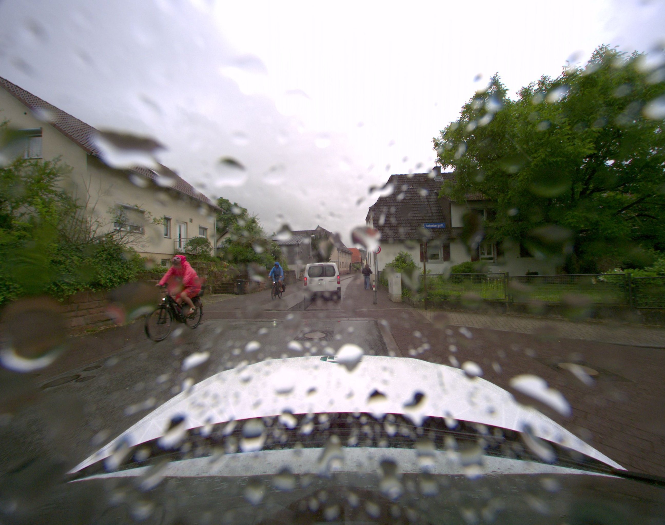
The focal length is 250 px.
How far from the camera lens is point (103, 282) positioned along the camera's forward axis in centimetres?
628

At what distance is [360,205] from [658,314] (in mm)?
8608

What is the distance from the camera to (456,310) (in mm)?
7463

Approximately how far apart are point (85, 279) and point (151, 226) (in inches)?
384

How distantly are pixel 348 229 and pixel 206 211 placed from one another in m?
14.7

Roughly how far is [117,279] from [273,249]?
17243 mm

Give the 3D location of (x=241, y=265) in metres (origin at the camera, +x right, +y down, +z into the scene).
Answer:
(-8.17, 0.36, 21.21)

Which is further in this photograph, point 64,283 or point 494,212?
point 494,212

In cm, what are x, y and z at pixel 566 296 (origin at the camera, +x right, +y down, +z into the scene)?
(789, 121, 855)

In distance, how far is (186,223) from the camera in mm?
17206

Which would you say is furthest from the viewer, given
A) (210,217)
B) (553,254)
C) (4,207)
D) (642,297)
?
(210,217)

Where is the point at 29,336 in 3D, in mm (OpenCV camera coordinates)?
(-5957, 1447, 4815)

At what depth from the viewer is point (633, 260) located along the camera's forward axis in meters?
14.5

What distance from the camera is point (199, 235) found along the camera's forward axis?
61.7ft

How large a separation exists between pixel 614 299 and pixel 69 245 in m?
14.0

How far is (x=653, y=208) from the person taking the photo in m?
11.4

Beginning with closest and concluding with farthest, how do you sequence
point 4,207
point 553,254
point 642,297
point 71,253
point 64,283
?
point 64,283 < point 71,253 < point 642,297 < point 4,207 < point 553,254

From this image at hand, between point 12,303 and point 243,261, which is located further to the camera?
point 243,261

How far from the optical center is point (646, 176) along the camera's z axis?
10.0 meters

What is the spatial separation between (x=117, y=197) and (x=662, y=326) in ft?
65.5

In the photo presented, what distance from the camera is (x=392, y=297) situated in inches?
391

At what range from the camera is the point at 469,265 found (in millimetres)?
14424

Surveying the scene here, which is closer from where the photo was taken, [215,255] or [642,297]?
[642,297]
